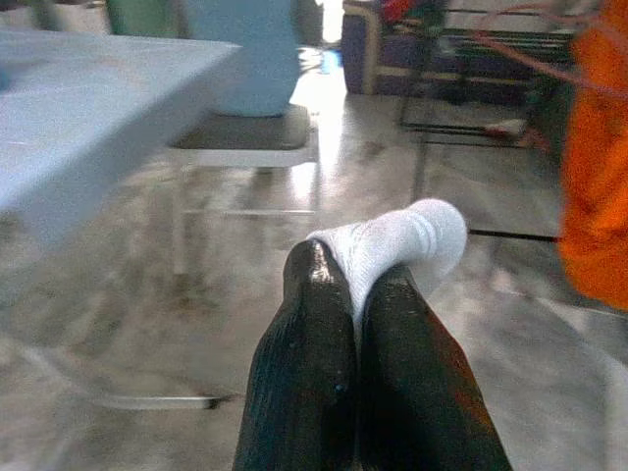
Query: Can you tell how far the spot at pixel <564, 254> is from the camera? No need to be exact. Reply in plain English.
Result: The camera is 870 mm from the spot at pixel <564, 254>.
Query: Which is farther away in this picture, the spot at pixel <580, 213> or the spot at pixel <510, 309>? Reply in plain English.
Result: Probably the spot at pixel <510, 309>.
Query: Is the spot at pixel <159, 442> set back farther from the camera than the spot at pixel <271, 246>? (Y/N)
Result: N
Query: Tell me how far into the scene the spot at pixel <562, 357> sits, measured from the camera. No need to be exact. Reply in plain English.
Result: It's roughly 932 mm from the lens.
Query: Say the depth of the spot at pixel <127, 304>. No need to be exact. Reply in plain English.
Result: The camera is 1015 mm from the spot at pixel <127, 304>.
